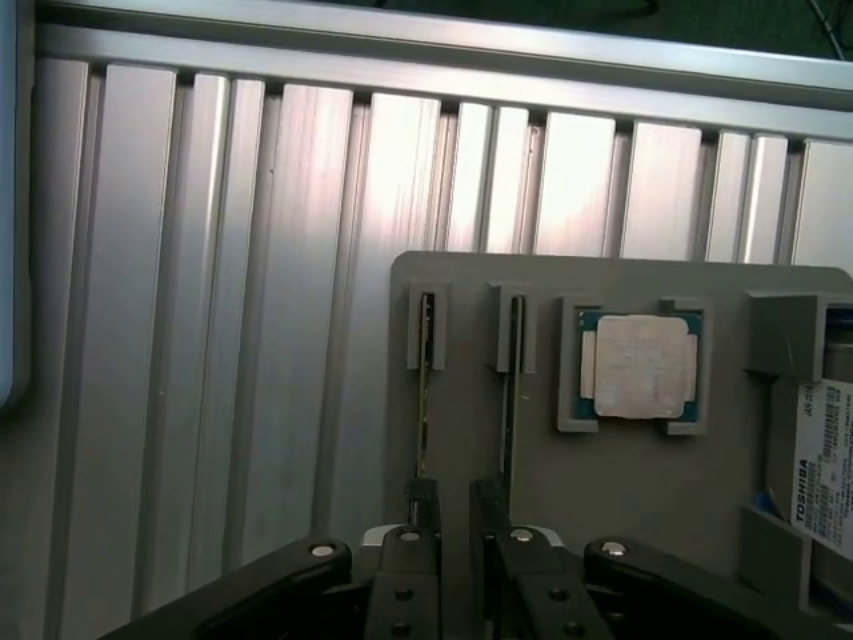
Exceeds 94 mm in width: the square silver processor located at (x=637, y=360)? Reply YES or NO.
NO

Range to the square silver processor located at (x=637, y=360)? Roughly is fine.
22 cm

